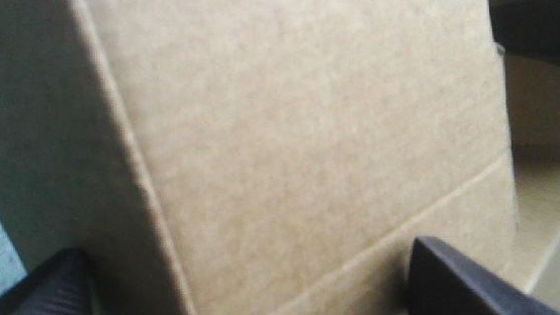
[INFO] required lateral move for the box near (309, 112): right
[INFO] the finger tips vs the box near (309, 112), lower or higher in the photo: lower
